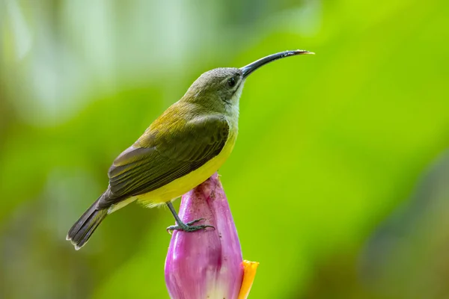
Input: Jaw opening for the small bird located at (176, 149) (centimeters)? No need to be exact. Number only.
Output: 5
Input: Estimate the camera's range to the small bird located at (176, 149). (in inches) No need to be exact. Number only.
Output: 17
